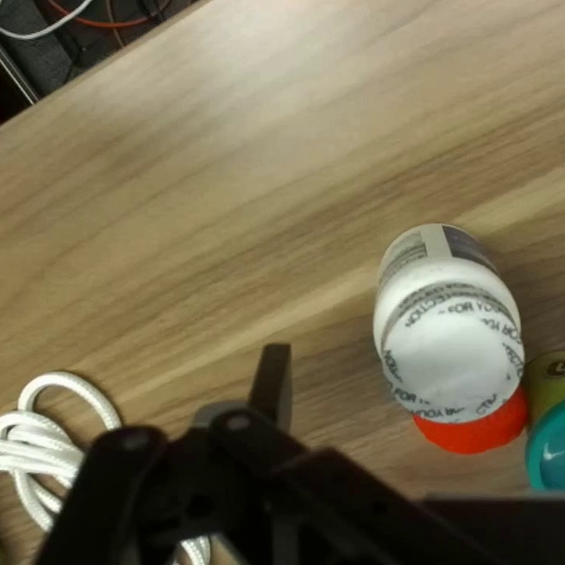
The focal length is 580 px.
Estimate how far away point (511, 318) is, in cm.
15.1
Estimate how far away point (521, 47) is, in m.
0.211
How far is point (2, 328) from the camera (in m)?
0.270
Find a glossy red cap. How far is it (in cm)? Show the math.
Position in the image: (465, 438)
Opposite edges: (428, 439), (527, 412)
Size in pixels = sqrt((527 - 428)**2 + (439 - 412)**2) = 103 px
Physical size ~ 3.9 cm
Distance = focal length * physical size / size in pixels = 580 * 3.9 / 103 = 22.0 cm
